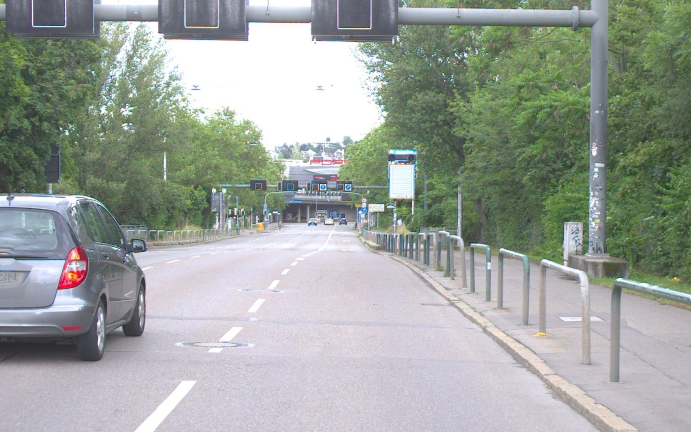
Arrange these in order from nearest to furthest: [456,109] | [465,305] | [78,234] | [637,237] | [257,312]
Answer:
[78,234]
[257,312]
[465,305]
[637,237]
[456,109]

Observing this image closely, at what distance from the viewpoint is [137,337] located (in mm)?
15453

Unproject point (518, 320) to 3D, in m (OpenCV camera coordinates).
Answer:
(2.31, 1.39, 19.41)

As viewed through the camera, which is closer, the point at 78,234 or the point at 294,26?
the point at 78,234

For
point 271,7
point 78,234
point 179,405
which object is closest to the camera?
point 179,405

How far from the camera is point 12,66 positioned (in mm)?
45256

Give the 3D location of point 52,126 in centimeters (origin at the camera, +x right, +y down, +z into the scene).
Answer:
(-1243, -376, 6191)

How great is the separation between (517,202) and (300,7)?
33525 millimetres

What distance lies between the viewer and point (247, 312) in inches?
810

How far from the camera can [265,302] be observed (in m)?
22.9

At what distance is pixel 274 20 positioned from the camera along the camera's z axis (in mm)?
30531

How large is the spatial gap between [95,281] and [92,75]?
48806mm

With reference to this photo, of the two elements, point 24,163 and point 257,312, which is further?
point 24,163

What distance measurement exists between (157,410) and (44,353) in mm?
2267

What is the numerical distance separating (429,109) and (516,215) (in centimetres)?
1198

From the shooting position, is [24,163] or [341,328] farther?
[24,163]

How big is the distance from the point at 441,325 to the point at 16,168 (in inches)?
1844

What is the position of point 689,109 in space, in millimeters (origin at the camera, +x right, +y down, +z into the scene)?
(5982, -1846, 25306)

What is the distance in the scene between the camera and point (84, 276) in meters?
12.9

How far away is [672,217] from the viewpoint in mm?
29828

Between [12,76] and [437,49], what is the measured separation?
97.7ft

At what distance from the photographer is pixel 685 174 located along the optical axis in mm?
30141

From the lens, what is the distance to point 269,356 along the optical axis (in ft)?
48.4
